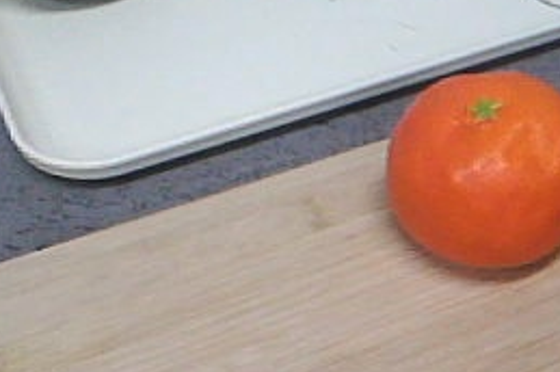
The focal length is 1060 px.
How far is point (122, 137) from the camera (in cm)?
43.2
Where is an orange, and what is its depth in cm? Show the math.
Location: (494, 161)
Opposite edges: (491, 72), (491, 267)
Apparent size = 267 - 72 = 195 px
True size ≈ 6.7 cm
Depth = focal length · true size / apparent size = 1060 · 6.7 / 195 = 36.4 cm
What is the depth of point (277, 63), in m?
0.47
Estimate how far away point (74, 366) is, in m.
0.34
